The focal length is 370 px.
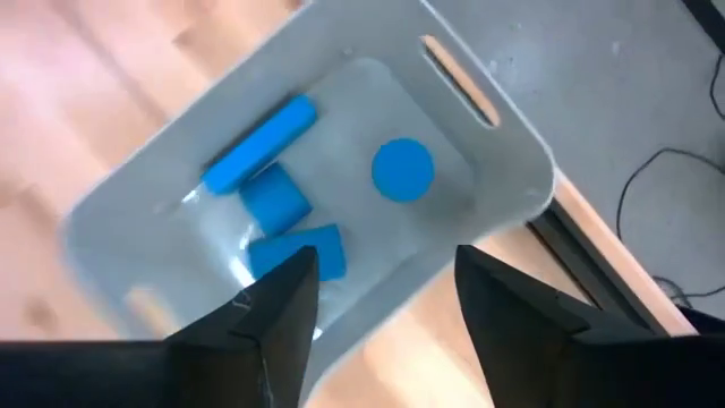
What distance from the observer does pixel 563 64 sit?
1.103 m

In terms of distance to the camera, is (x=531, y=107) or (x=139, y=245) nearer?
(x=139, y=245)

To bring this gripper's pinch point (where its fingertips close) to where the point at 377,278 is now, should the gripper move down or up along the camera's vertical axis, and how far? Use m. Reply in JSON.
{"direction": "down", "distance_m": 0.030}

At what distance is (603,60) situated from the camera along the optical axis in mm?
1108

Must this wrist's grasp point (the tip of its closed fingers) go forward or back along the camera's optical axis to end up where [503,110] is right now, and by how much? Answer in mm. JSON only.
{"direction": "forward", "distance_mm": 56}

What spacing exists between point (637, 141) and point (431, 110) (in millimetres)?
1205

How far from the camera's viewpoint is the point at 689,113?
1.119 m

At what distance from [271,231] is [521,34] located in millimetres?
1154

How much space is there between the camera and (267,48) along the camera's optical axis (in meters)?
0.158

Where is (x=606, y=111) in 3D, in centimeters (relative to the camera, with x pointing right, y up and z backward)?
(74.9, 27.5, -110.8)

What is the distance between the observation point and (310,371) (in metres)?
0.198

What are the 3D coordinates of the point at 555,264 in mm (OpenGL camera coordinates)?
(130, -41, -243)

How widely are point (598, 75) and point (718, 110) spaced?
39.2 centimetres

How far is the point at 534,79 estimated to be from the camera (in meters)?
1.099

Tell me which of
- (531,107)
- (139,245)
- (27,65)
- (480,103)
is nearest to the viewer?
(480,103)

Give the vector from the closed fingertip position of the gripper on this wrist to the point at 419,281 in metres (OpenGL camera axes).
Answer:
(0.020, -0.023, -0.083)

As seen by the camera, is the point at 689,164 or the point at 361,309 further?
the point at 689,164

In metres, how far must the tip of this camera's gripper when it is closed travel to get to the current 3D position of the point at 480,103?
0.103

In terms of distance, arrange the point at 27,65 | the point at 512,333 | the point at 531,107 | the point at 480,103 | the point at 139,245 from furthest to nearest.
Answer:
the point at 531,107, the point at 27,65, the point at 139,245, the point at 480,103, the point at 512,333

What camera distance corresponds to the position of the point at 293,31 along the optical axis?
0.161m

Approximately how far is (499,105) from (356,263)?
126 mm

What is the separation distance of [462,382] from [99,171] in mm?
271

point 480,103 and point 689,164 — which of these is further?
point 689,164

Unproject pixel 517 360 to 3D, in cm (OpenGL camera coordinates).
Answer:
(3.2, -3.3, -7.5)

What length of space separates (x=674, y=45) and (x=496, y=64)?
0.562 meters

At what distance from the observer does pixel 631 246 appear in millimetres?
1107

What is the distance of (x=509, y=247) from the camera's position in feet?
0.793
